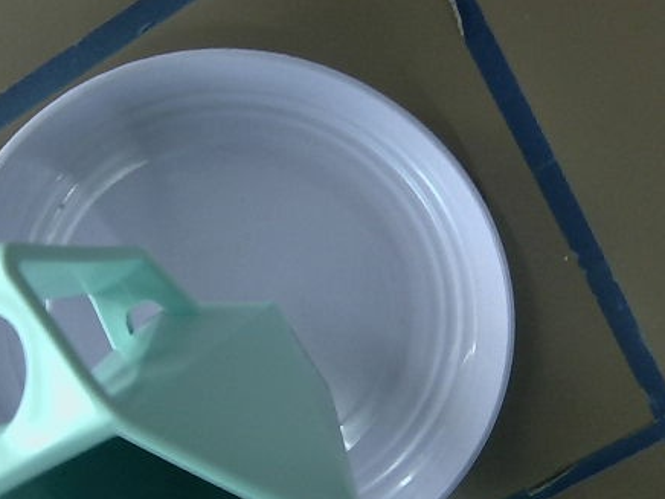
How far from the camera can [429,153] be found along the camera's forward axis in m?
0.244

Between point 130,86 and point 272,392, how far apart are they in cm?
12.0

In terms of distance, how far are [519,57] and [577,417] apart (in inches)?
5.68

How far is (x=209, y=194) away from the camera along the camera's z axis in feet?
0.844

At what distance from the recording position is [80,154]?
0.796 feet

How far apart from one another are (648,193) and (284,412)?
18.0cm

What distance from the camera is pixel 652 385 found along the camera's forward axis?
0.290 metres

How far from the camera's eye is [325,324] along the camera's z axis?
27.1cm

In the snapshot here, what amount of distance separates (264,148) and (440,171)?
0.203ft

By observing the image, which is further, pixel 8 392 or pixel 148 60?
pixel 8 392

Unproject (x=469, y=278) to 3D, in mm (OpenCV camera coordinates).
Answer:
(49, 11, 257)

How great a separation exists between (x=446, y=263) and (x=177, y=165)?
103 millimetres

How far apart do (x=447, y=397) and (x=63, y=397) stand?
7.04 inches

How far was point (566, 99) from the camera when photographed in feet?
0.860

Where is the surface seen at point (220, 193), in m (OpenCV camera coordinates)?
(-0.041, -0.021, 0.258)

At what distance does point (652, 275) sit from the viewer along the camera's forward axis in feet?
0.918

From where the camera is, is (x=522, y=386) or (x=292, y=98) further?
(x=522, y=386)

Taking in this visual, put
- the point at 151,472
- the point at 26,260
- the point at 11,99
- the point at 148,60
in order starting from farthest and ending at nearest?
the point at 11,99 → the point at 148,60 → the point at 151,472 → the point at 26,260

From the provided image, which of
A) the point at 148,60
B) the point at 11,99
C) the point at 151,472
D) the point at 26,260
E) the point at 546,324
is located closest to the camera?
the point at 26,260

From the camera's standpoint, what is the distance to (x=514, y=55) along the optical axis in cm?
25.8

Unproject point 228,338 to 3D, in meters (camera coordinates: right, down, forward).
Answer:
(-0.027, 0.023, 0.181)

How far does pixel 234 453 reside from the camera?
129 mm

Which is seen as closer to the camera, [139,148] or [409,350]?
[139,148]
